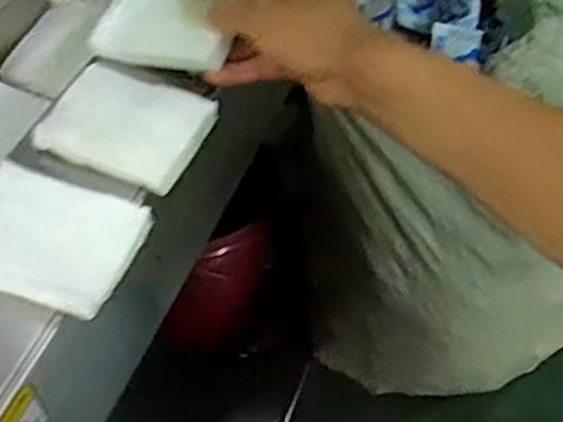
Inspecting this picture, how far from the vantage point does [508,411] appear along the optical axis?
1322 mm

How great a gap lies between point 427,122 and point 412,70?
31 mm

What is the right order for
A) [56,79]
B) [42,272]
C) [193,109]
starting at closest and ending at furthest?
[42,272] < [193,109] < [56,79]

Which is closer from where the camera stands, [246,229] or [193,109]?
[193,109]

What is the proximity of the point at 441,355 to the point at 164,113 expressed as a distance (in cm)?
74.4

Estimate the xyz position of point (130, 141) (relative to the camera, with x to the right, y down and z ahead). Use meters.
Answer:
(-0.098, -0.045, 0.457)

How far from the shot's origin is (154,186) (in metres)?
0.44

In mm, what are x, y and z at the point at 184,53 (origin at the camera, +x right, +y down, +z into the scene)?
(-68, -111, 497)

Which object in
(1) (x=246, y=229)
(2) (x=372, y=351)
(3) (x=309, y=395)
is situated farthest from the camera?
(3) (x=309, y=395)

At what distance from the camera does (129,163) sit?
1.471 ft

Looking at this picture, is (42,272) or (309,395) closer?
(42,272)

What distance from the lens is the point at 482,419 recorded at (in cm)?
135.1

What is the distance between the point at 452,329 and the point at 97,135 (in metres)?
0.65

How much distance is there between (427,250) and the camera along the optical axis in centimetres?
83.8

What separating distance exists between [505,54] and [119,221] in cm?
57.7

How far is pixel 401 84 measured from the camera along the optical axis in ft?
1.34

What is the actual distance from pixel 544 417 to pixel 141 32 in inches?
43.16

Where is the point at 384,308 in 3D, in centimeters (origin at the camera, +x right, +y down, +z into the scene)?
(14.8, 13.9, 101.8)

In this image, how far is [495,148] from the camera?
0.39m

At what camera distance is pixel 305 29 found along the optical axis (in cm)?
43.8

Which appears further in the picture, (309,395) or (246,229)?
(309,395)

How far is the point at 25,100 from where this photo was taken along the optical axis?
539 millimetres

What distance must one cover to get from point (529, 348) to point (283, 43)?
2.726ft
